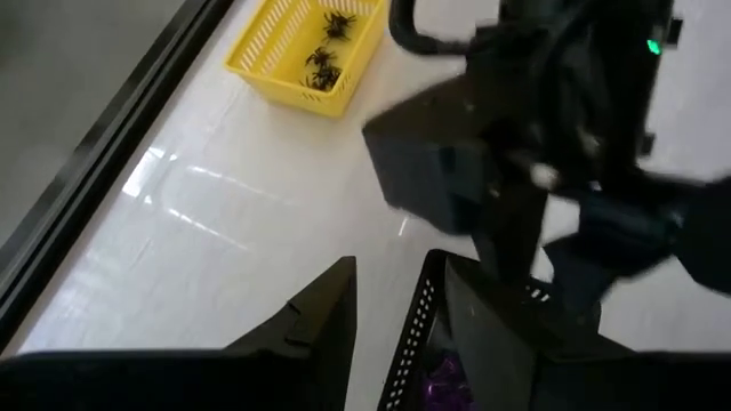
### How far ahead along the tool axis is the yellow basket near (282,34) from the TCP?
13in

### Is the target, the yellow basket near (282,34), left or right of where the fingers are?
left

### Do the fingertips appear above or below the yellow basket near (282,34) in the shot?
below

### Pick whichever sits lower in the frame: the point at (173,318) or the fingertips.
the point at (173,318)

